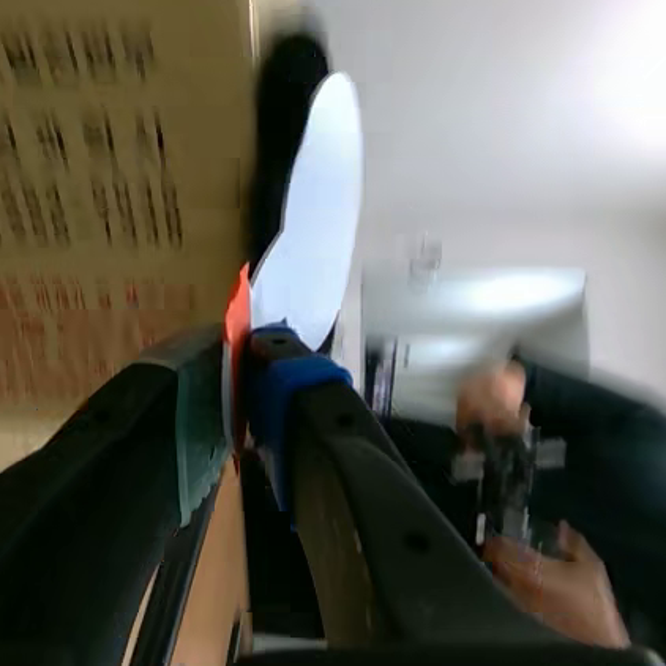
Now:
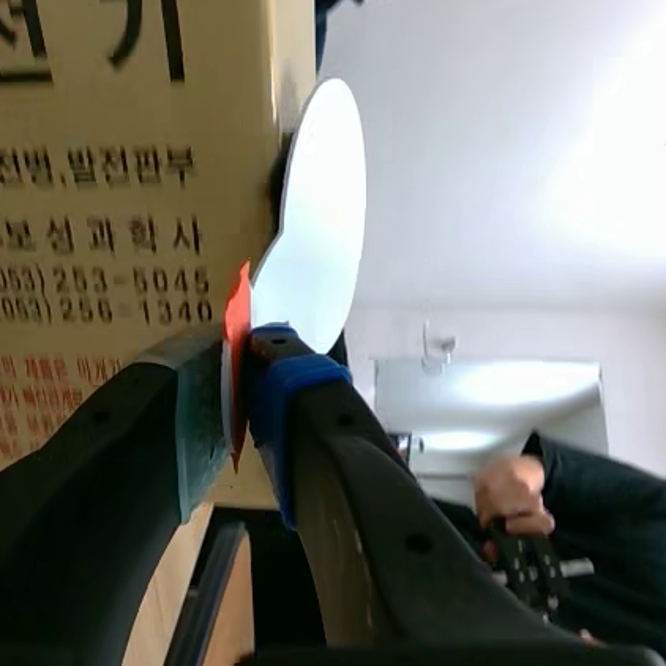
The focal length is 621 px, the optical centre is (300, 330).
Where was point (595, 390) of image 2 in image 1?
[581, 297]
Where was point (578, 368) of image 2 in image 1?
[564, 277]
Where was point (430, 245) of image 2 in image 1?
[420, 149]
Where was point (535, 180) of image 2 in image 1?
[533, 80]
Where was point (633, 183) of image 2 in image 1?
[634, 85]
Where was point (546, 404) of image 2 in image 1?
[531, 309]
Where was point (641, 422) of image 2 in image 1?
[623, 330]
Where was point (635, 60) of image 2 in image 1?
out of view
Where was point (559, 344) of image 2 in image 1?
[547, 253]
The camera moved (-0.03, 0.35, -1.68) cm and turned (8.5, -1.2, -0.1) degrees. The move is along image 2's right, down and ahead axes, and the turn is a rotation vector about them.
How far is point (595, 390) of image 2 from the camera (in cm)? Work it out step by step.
Same point in image 1: (581, 297)
Lens distortion: small
Corrected for the turn = (581, 297) rotated by (-8.5, 1.2, 0.1) degrees = (598, 390)
Disparity in x = 598 - 595 = 3 px, too small to triangulate
Estimated depth ≈ 236.9 cm
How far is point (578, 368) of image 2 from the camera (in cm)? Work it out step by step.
Same point in image 1: (564, 277)
Lens distortion: small
Corrected for the turn = (564, 277) rotated by (-8.5, 1.2, 0.1) degrees = (579, 370)
Disparity in y = 370 - 368 = 2 px, too small to triangulate
Estimated depth ≈ 237.5 cm
